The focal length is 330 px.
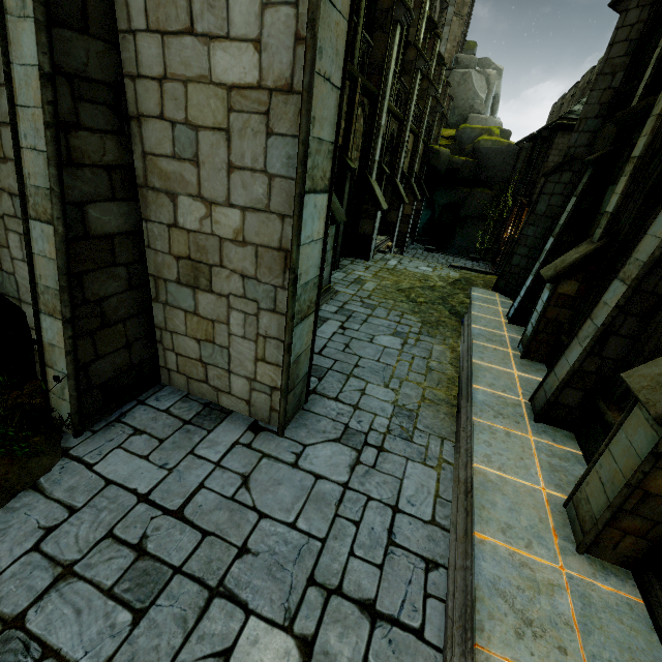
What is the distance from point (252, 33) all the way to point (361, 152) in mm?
11800

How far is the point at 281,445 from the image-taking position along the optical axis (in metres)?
5.11

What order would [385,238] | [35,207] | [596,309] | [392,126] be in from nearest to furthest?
[35,207], [596,309], [392,126], [385,238]

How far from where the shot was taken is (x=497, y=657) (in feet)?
9.51

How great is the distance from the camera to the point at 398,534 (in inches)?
161

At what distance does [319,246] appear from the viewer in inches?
182

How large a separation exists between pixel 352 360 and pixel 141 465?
4.52 metres

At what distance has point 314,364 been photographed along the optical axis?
7258mm

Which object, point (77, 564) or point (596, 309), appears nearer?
point (77, 564)

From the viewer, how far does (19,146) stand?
3699 millimetres

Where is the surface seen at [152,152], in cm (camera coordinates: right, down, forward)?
(-232, -232, 430)

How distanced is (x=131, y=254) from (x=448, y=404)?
6.06 metres

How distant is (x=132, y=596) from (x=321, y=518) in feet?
6.68

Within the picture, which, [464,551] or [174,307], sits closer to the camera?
[464,551]

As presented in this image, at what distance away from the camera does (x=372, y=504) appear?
440 centimetres

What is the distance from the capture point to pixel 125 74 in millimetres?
4016

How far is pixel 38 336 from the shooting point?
174 inches

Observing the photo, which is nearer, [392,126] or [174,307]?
[174,307]

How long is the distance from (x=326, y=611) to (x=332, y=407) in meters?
3.12

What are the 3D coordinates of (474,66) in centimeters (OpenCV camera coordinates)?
(1637, -3019, 3781)

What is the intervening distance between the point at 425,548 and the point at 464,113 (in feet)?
151

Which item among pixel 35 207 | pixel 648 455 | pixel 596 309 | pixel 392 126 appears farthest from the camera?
pixel 392 126

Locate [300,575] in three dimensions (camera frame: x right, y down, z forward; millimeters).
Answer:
(-327, 2621, 3547)
